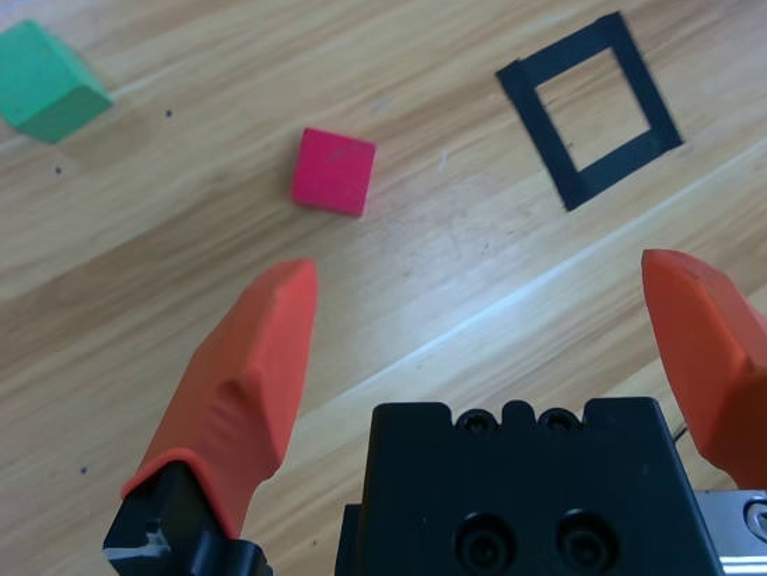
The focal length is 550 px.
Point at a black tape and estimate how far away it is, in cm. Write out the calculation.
Position in the image: (521, 77)
Opposite edges: (558, 43), (625, 175)
Span in the image = √((625 − 558)² + (175 − 43)²) = 148 px
Actual span ≈ 10.0 cm
Distance = focal length × actual span ÷ span in the image = 550 × 10.0 ÷ 148 = 37.2 cm
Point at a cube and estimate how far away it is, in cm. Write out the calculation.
Position in the image: (333, 166)
Opposite edges: (297, 164), (370, 181)
Span in the image = √((370 − 297)² + (181 − 164)²) = 75 px
Actual span ≈ 4.0 cm
Distance = focal length × actual span ÷ span in the image = 550 × 4.0 ÷ 75 = 29.3 cm
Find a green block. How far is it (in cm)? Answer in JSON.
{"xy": [51, 96], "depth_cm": 26.9}
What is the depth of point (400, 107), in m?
0.345
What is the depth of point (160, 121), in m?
0.317
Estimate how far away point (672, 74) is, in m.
0.383
